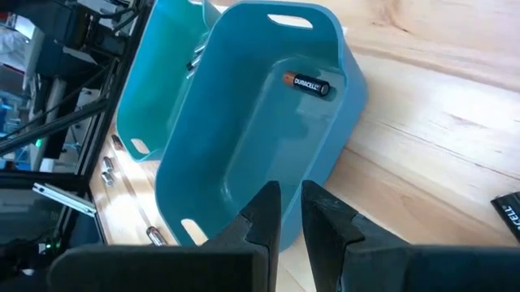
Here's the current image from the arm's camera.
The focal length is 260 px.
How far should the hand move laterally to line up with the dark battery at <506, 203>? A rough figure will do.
12 cm right.
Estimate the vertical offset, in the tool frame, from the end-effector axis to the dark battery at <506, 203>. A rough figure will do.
2 cm down.
